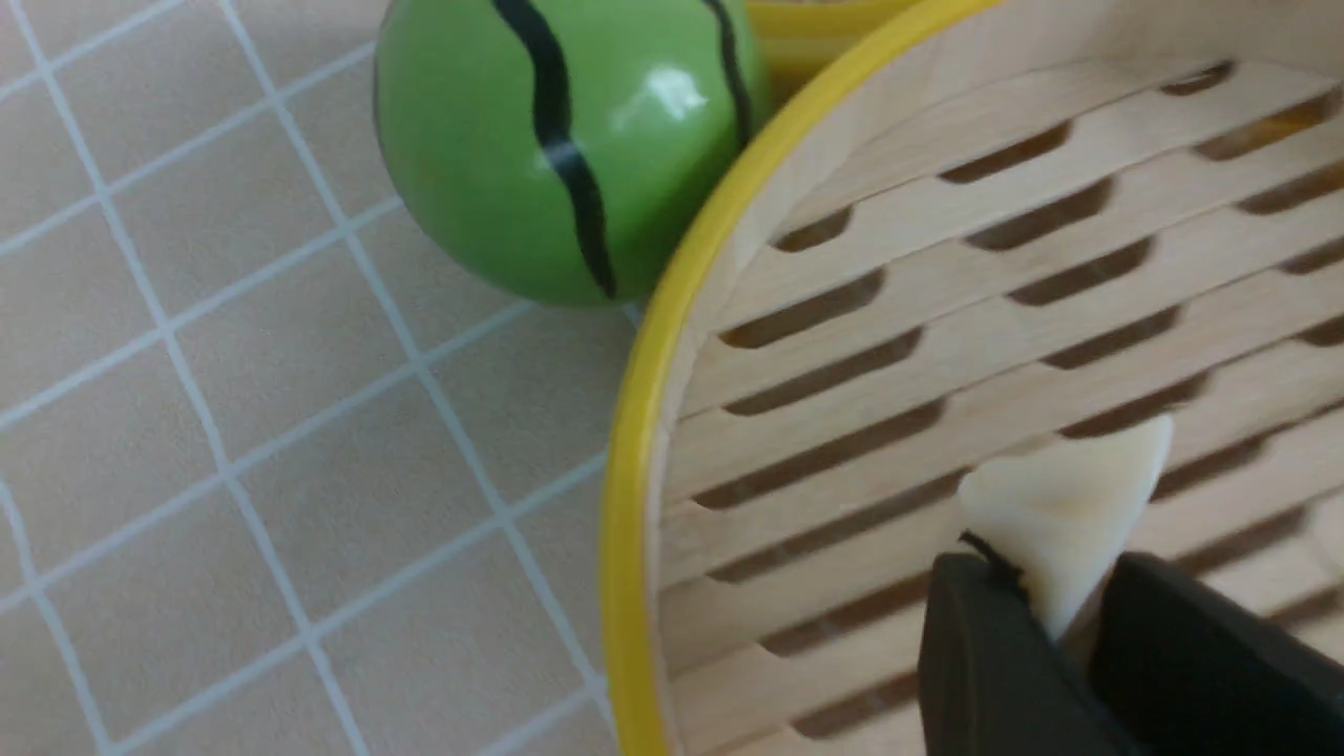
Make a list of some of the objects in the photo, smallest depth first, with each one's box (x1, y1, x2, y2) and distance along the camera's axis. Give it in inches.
yellow object: [600, 0, 998, 756], 5.3 in
green striped ball: [374, 0, 770, 306], 6.1 in
yellow rimmed basket: [601, 0, 1344, 756], 7.1 in

